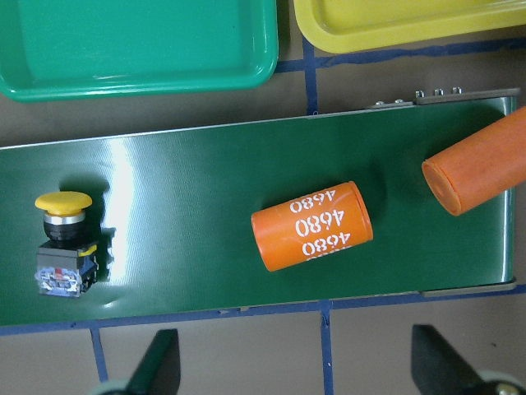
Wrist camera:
Hmm, which would you say is smaller in real life, the orange cylinder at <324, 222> or the yellow button?
A. the yellow button
B. the orange cylinder
Answer:
A
Hey, the place where the orange cylinder at <324, 222> is: how would the yellow button at <59, 203> have to move to get there, in the camera's left/right, up/down and forward/back?
A. left: 19.5 cm, down: 1.3 cm and back: 2.3 cm
B. right: 19.5 cm, down: 1.3 cm and back: 2.3 cm
Answer:
B
